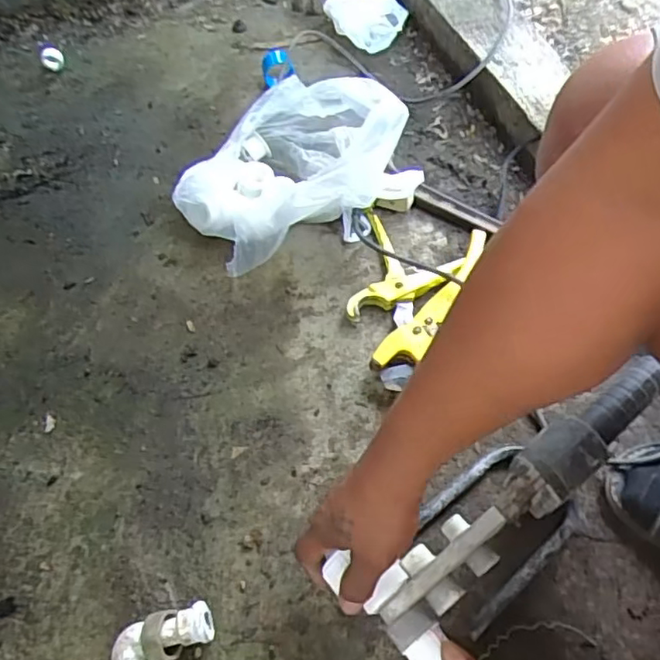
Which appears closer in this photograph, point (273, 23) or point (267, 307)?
point (267, 307)

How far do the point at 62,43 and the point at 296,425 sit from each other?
0.78 meters

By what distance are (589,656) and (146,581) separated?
397mm

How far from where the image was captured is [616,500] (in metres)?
0.57

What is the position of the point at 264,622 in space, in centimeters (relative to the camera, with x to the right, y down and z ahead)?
(-5.8, 25.9, 52.5)

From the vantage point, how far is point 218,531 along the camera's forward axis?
56.7 centimetres

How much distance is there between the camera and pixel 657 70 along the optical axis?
232 millimetres

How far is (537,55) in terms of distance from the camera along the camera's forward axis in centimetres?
85.3

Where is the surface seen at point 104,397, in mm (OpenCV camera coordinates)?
(-244, 73, 643)

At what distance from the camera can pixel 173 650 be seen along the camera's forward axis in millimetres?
495

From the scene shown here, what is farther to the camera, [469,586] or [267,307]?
[267,307]

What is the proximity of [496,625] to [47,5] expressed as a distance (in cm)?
115.4

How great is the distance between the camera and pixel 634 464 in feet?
1.89

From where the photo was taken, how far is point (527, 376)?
330 millimetres

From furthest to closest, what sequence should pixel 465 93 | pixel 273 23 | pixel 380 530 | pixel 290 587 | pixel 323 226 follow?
1. pixel 273 23
2. pixel 465 93
3. pixel 323 226
4. pixel 290 587
5. pixel 380 530

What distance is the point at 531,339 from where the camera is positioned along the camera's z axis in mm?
314

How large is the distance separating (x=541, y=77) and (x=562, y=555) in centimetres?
63.3

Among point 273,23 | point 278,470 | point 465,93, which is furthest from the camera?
point 273,23

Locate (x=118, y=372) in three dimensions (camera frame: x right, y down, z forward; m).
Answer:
(-0.235, 0.048, 0.660)

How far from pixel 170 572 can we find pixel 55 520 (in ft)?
0.42

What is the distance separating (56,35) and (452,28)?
0.65 metres

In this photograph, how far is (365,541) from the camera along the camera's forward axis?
0.42 m

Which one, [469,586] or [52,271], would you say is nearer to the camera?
[469,586]
